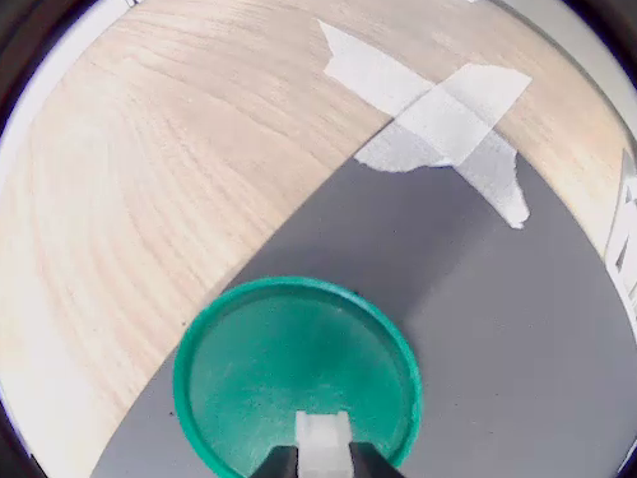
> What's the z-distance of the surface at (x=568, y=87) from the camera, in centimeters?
13.2
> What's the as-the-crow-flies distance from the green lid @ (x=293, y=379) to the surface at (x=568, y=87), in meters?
0.218
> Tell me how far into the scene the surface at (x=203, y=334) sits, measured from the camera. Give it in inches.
4.5
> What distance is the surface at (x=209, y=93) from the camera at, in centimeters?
14.0
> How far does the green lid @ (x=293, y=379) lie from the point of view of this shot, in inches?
4.3
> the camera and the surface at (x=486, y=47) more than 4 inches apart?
Yes
